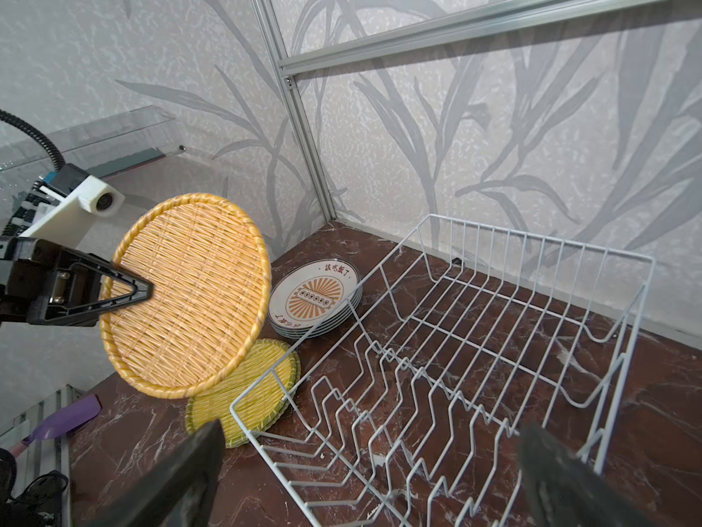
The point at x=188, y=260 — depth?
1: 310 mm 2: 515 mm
1: 310 mm
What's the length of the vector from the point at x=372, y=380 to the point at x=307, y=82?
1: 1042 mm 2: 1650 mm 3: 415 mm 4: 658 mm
4: 658 mm
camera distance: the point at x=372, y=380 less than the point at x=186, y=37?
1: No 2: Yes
2: Yes
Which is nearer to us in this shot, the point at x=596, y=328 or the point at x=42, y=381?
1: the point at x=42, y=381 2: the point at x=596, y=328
2: the point at x=596, y=328
